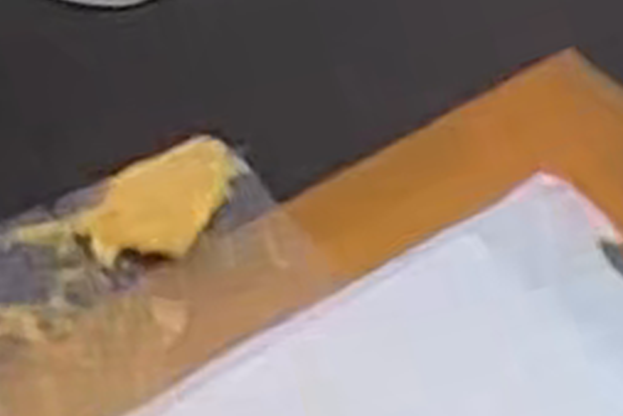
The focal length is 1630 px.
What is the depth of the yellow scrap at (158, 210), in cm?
48.6
